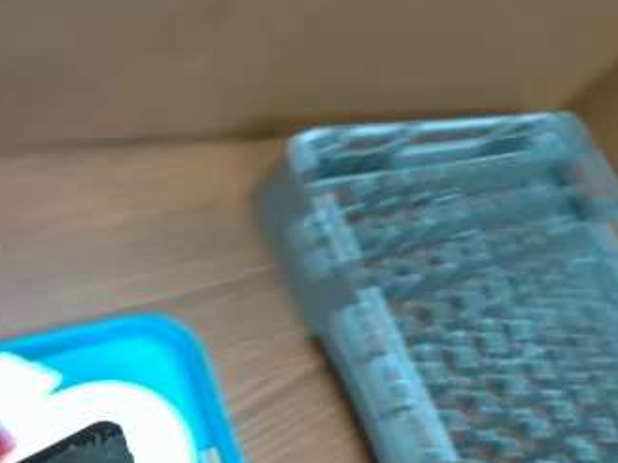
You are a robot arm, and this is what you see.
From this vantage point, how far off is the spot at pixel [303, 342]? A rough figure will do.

60 cm

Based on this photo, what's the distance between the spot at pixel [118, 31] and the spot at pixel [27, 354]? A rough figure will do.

24 cm

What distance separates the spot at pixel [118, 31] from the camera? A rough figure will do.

48 cm

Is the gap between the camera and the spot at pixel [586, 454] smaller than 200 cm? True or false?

true

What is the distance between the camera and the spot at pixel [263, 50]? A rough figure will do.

56 cm

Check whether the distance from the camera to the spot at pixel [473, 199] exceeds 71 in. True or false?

false

